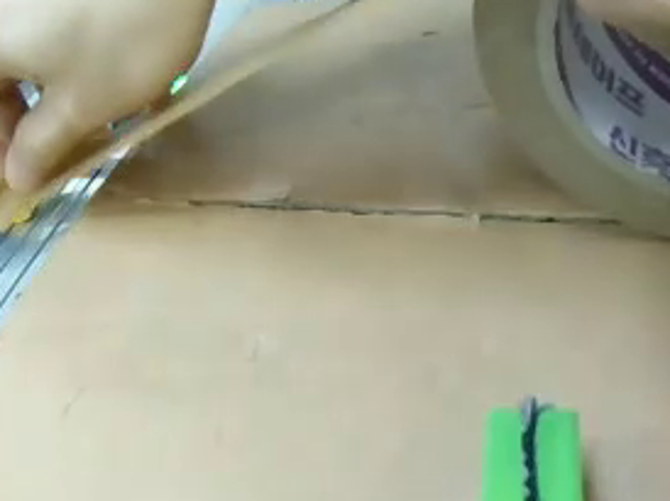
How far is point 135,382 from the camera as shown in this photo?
19.5cm

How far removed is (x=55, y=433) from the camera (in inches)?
7.56

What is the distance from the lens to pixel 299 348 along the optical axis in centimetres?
18.5

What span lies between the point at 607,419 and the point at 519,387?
0.060ft

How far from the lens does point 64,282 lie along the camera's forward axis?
0.235 m

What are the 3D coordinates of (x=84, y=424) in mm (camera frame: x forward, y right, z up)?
(191, -56, -38)

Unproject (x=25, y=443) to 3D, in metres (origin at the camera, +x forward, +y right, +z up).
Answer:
(0.192, -0.071, -0.044)

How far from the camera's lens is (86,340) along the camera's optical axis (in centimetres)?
21.2

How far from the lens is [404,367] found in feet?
0.558

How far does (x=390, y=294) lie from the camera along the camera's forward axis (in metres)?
0.188

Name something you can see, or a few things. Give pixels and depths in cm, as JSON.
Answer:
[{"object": "brown cardboard carton", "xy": [436, 348], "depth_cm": 17.0}]

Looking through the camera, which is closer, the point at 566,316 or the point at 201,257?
the point at 566,316

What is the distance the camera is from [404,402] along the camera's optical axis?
0.539ft

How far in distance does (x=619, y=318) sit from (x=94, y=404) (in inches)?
4.54

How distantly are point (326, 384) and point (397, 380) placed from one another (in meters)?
0.015

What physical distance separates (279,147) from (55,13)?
0.254ft
